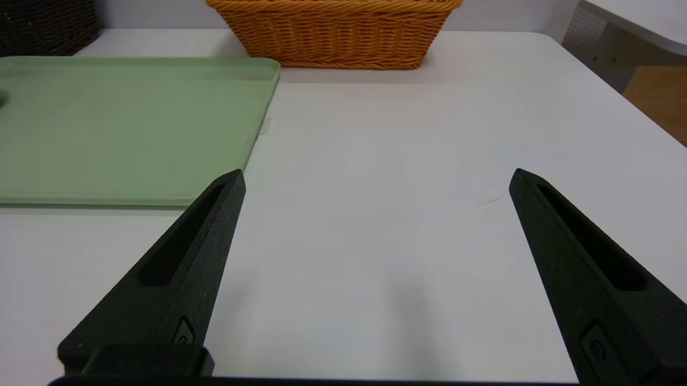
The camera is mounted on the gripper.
Q1. what is distance between the spot at pixel x=114, y=334 and the worktop seen at x=376, y=133
(Unit: centimeters) Number only.
A1. 30.2

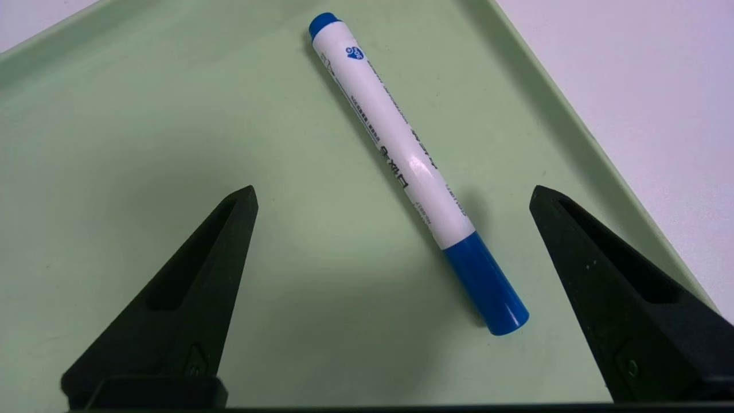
Q2. what is distance between the green tray seen at x=115, y=115 and the white marker seen at x=401, y=155
(Unit: centimeters) Number only.
A2. 12.8

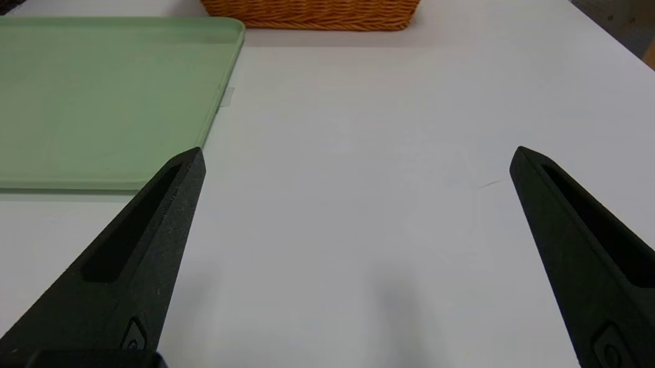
Q3. what is distance between the spot at pixel x=121, y=59 and the white table seen at x=386, y=107
(Unit: centimeters) Number only.
A3. 26.5

